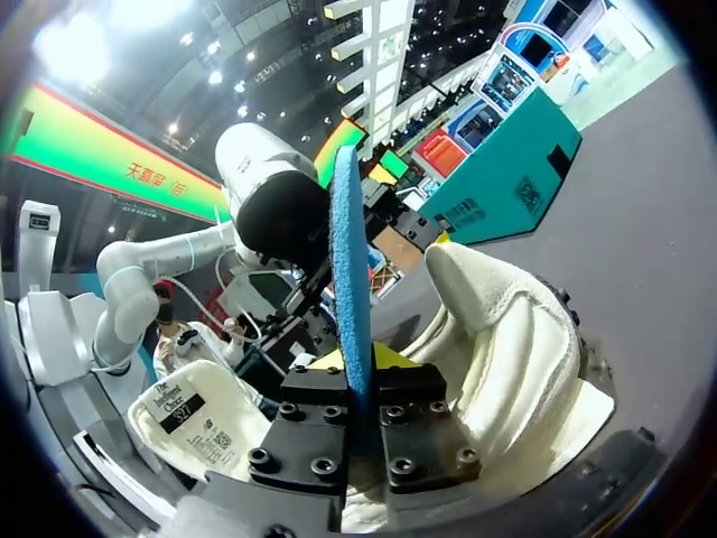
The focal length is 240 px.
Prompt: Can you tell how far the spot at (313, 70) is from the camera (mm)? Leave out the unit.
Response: 4849

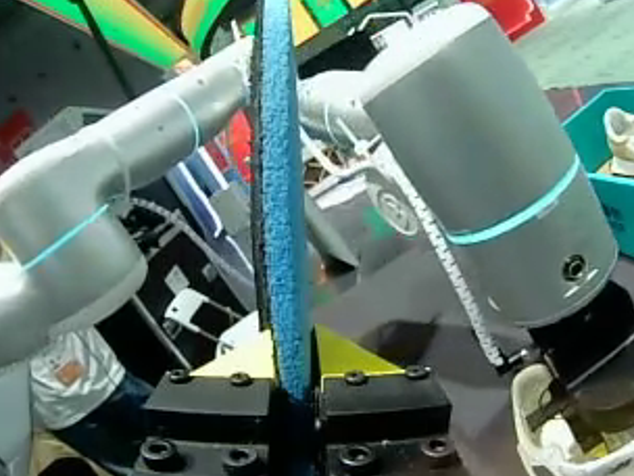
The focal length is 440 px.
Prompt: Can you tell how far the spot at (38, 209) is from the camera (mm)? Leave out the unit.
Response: 375

